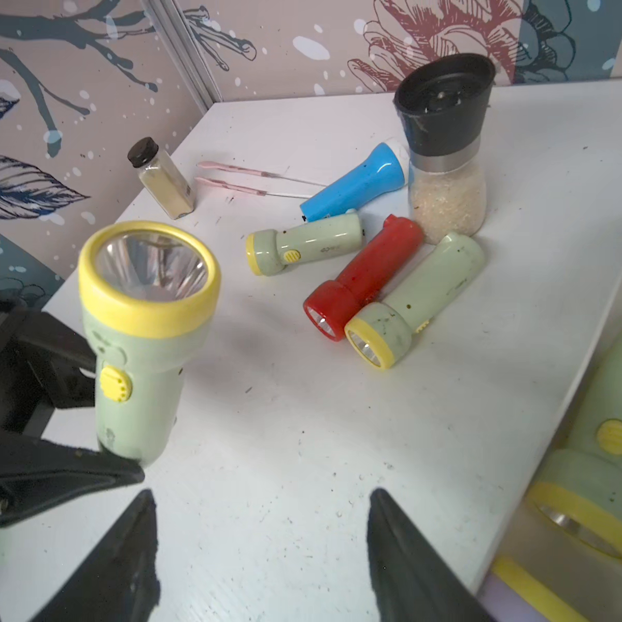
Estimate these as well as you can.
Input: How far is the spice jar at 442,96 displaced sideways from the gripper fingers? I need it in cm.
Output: From here, 12.6 cm to the right.
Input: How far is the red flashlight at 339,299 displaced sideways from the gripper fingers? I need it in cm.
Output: From here, 6.4 cm to the right.
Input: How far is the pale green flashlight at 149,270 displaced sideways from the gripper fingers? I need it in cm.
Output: From here, 3.9 cm to the left.
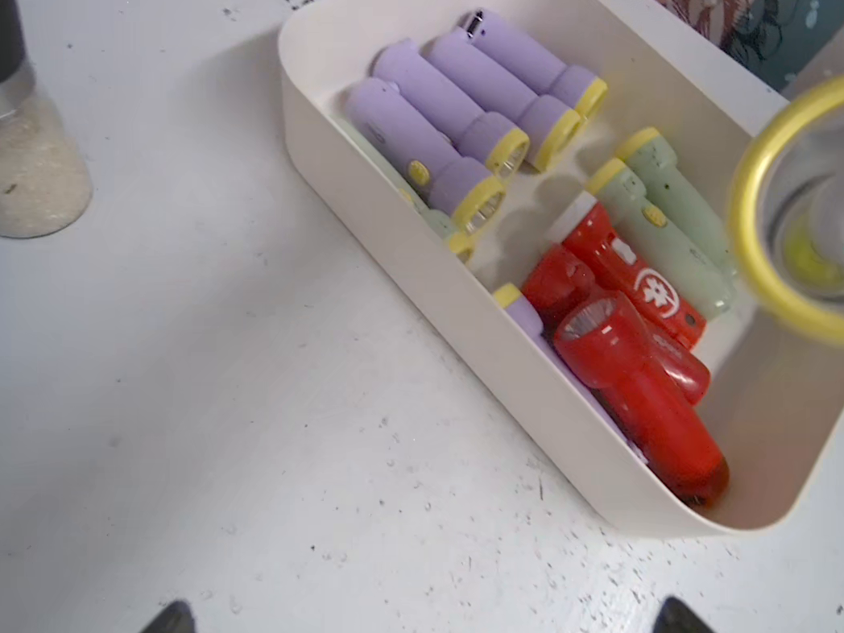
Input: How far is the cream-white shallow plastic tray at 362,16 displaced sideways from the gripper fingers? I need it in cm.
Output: From here, 3.8 cm to the left.
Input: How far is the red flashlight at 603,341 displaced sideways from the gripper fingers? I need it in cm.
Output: From here, 9.7 cm to the right.
